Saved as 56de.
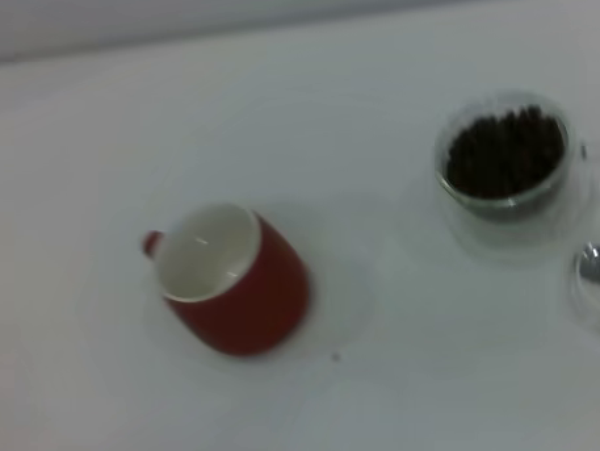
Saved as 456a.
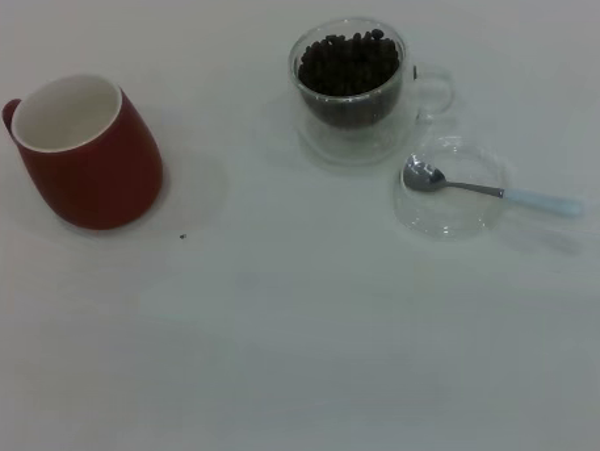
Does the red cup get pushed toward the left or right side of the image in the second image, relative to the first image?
Left
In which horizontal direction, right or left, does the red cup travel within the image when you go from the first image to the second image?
Left
